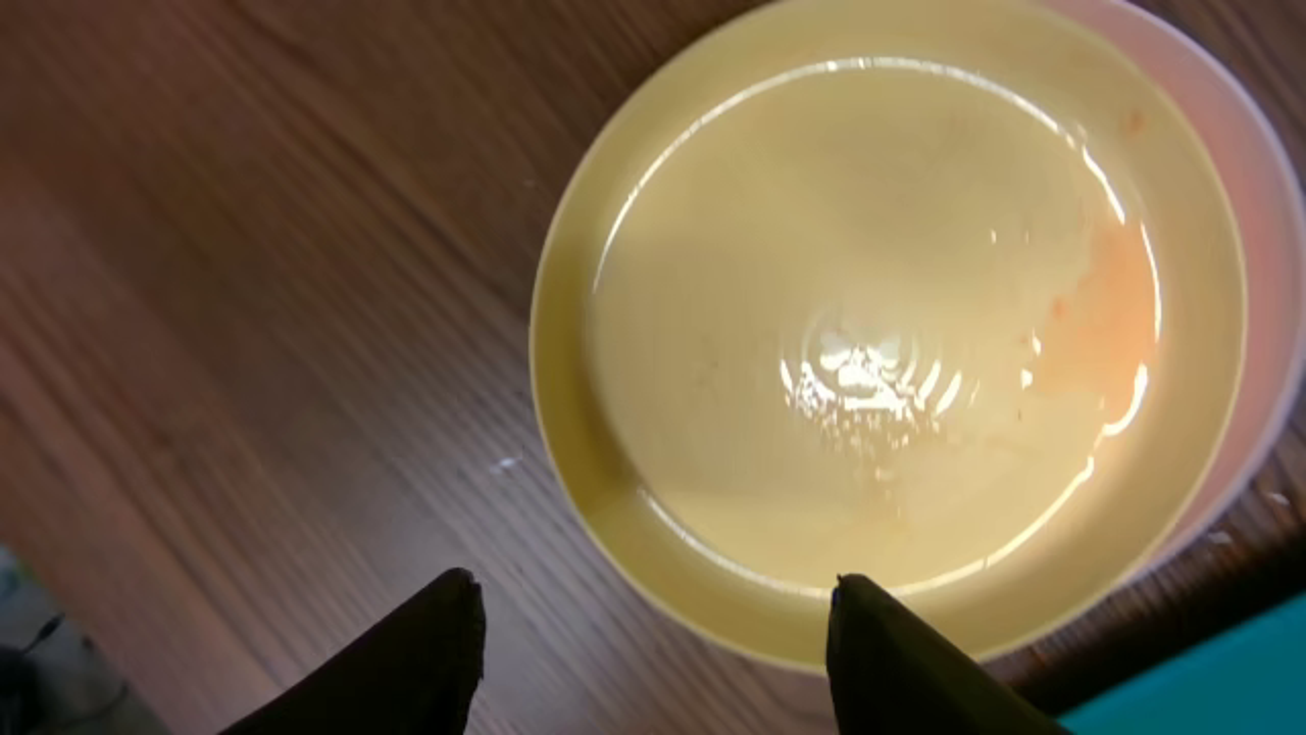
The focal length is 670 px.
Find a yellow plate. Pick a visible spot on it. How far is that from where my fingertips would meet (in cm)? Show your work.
Where the fingertips would meet: pixel (649, 603), depth ≈ 9.5 cm
Yellow plate: pixel (886, 319), depth ≈ 20.6 cm
Forward = object depth - fingertip depth = 20.6 - 9.5 = 11.1 cm
Right of the fingertips ≈ 7.3 cm
Down from the fingertips ≈ -4.9 cm
Total distance = √(forward² + right² + down²) = √(11.1² + 7.3² + (-4.9)²) = 14.2 cm
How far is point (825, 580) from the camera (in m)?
0.22
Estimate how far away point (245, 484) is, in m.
0.26
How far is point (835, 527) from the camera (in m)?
0.22
